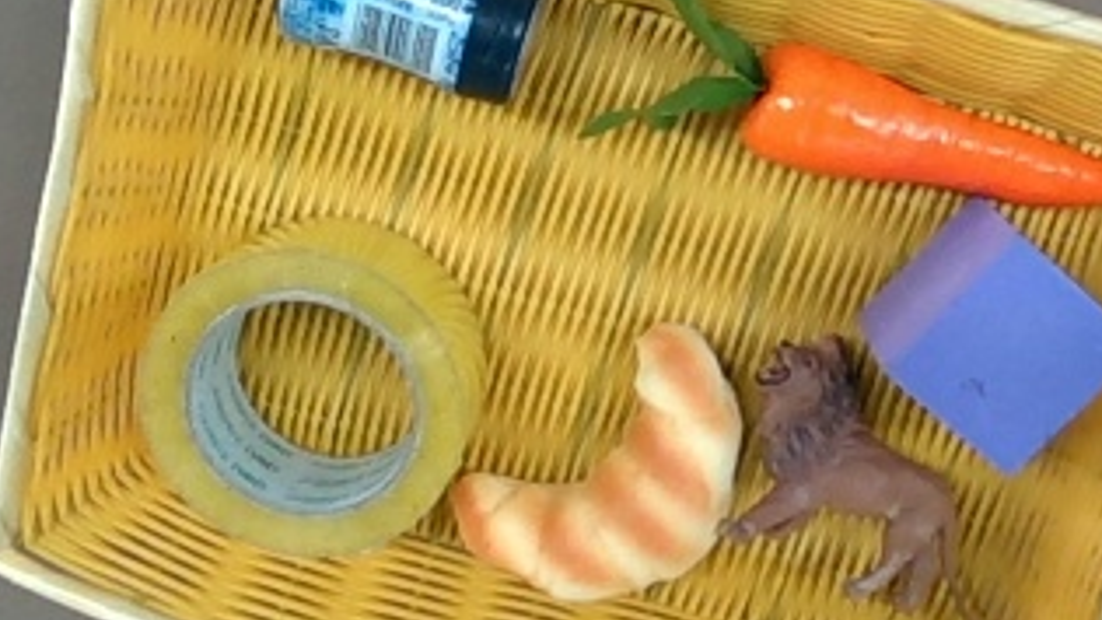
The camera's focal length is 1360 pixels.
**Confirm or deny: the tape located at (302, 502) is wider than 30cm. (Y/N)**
N.

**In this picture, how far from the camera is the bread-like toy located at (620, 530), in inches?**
Approximately 19.0in.

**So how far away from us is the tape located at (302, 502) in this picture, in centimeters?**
Approximately 47.7cm.

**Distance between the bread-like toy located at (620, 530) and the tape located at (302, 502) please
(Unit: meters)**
Approximately 0.113m.

